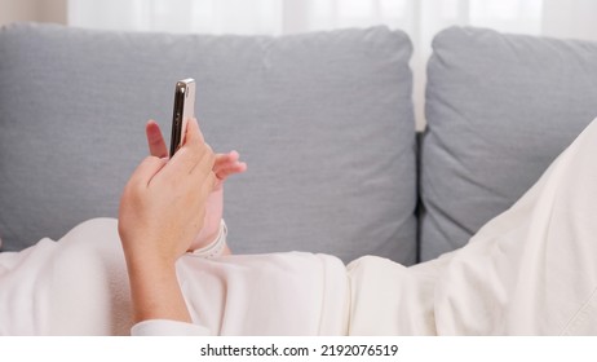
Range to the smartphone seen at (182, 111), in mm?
1384 millimeters
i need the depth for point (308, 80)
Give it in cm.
185.0 centimeters
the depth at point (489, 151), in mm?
1811 millimeters
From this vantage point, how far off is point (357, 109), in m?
1.847 meters
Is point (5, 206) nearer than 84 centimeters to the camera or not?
No
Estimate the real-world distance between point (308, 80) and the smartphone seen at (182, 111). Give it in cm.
49.4 centimeters
